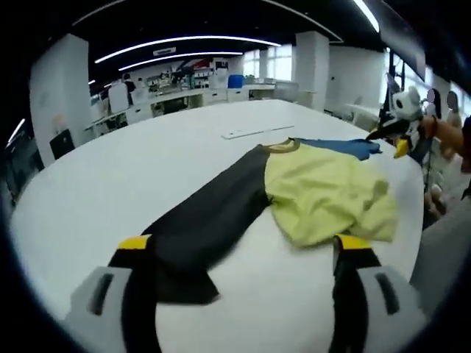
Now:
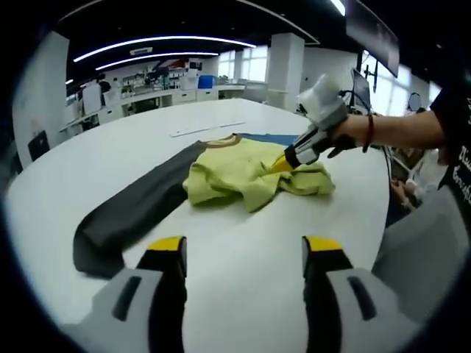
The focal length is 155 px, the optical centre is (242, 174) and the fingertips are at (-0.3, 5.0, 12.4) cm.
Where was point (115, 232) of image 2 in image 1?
[197, 251]
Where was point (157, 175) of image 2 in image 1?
[228, 181]
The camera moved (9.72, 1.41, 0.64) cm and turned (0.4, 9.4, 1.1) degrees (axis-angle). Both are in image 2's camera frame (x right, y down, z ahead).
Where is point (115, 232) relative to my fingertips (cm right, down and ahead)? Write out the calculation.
Match in image 1: (197, 251)
Lens distortion: too large to triangulate
Estimated depth ≈ 14.9 cm
Right of the camera ≈ -17.6 cm
Down from the camera ≈ 8.1 cm
Offset = (right, down, depth) - fingertips = (-17.6, 8.1, 14.9) - (-0.3, 5.0, 12.4) = (-17.3, 3.1, 2.5) cm
Between the fingers? no
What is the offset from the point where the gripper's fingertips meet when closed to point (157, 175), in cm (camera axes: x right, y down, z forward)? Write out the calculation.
Match in image 1: (228, 181)
Lens distortion: too large to triangulate
Estimated depth ≈ 27.8 cm
Right of the camera ≈ -16.8 cm
Down from the camera ≈ 0.3 cm
Offset = (right, down, depth) - fingertips = (-16.8, 0.3, 27.8) - (-0.3, 5.0, 12.4) = (-16.5, -4.7, 15.4) cm
Between the fingers? no
